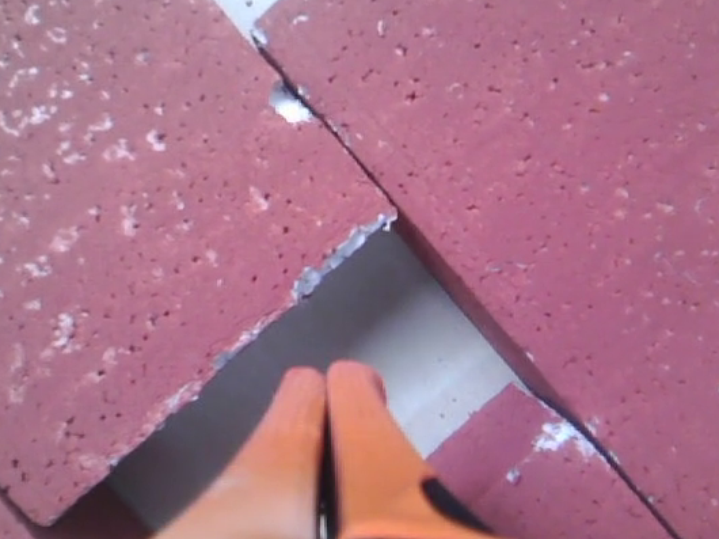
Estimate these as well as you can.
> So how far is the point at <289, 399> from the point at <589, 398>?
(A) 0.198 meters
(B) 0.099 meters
(B)
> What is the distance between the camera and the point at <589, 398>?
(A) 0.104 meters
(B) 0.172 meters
(B)
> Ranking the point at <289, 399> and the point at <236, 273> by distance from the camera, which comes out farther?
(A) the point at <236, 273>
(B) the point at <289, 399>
(A)
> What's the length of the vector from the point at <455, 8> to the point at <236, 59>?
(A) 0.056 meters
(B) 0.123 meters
(A)
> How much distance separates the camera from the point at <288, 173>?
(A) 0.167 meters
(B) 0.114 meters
(A)
